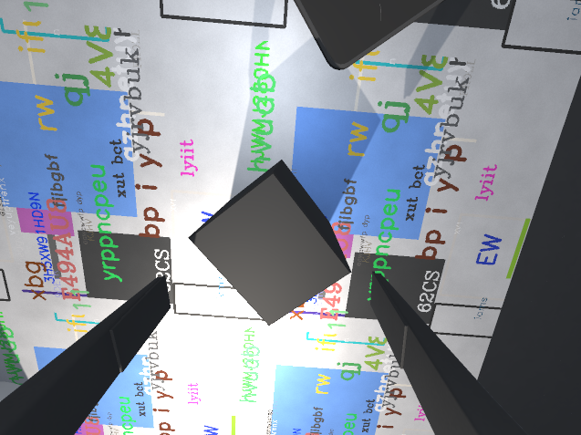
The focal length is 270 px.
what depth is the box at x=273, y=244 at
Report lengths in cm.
12.7 cm

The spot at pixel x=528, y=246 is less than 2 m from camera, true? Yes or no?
yes

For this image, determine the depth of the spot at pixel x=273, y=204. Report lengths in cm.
12.2 cm

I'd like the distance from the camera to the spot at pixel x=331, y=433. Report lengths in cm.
27.4 cm

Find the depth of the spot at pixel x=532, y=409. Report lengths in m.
1.266 m

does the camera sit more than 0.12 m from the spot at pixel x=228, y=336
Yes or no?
yes

